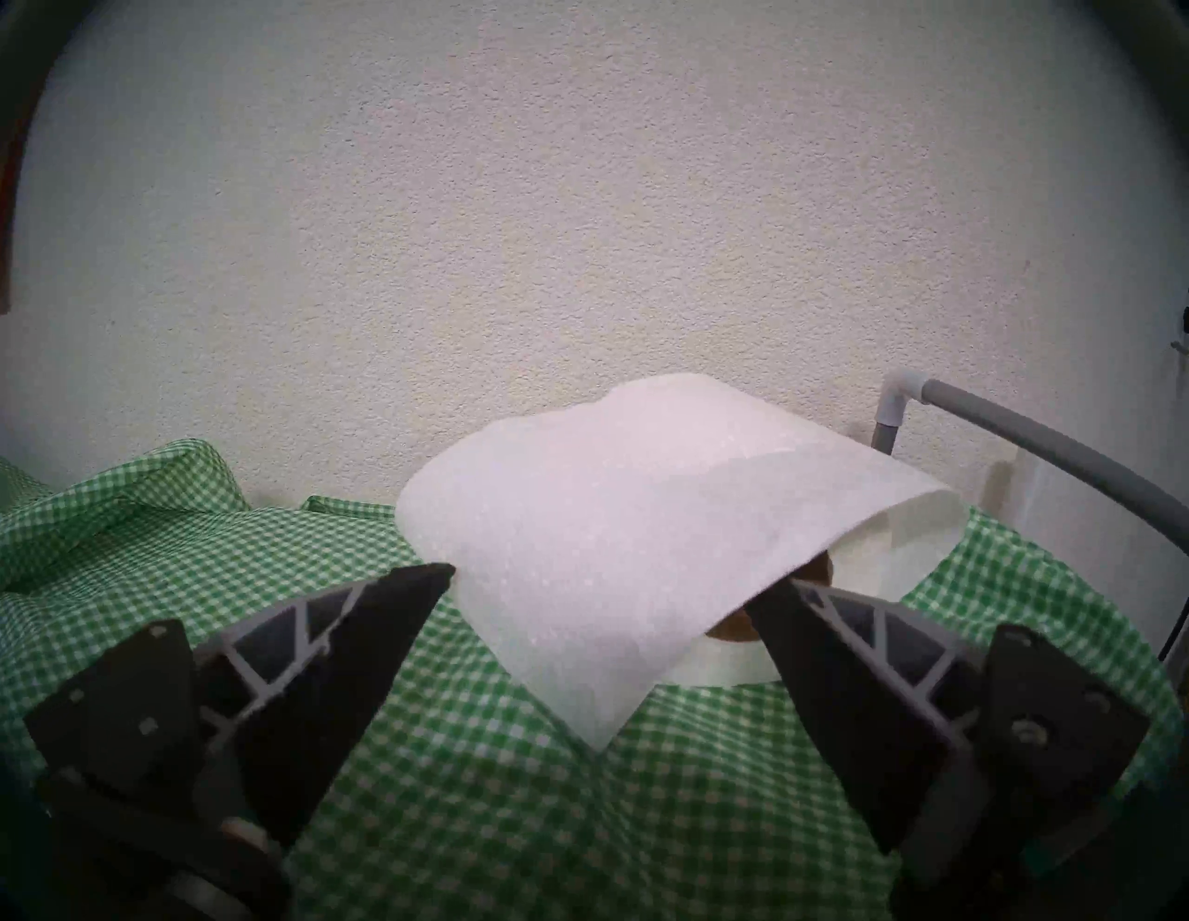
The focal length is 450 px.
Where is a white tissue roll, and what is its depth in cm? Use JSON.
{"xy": [604, 529], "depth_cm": 10.0}
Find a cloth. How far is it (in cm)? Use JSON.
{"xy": [468, 807], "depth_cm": 8.6}
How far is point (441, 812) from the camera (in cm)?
8.4
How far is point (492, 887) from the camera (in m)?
0.069
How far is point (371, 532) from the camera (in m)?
0.209
